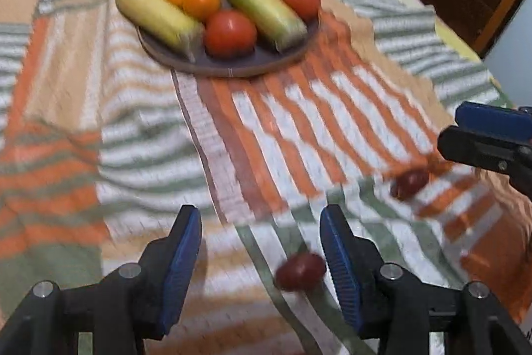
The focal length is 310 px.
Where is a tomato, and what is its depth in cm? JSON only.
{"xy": [229, 37], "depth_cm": 25.9}
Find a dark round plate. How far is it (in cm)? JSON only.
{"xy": [262, 59], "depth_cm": 27.4}
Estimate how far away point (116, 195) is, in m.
0.169
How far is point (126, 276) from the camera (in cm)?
7.3
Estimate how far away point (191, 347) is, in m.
0.121
